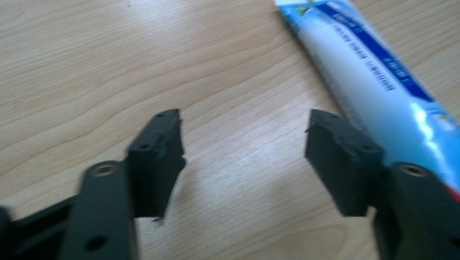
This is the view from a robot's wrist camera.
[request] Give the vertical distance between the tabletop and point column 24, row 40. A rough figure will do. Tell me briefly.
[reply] Measured up from the tabletop, point column 24, row 40 is at 0 centimetres.
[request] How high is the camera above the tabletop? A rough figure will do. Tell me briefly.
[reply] The camera is 13 centimetres above the tabletop.
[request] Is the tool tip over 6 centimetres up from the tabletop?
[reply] nope
